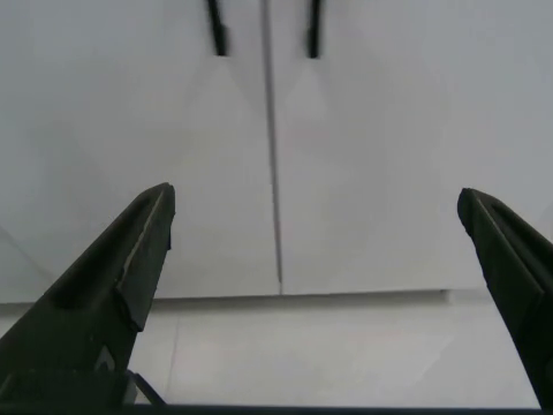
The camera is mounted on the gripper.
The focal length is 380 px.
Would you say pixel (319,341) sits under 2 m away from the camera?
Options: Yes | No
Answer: Yes
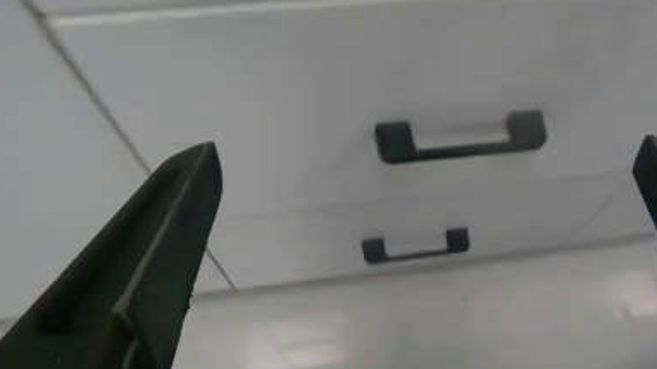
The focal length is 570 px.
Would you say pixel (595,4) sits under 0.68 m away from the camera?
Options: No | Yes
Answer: Yes
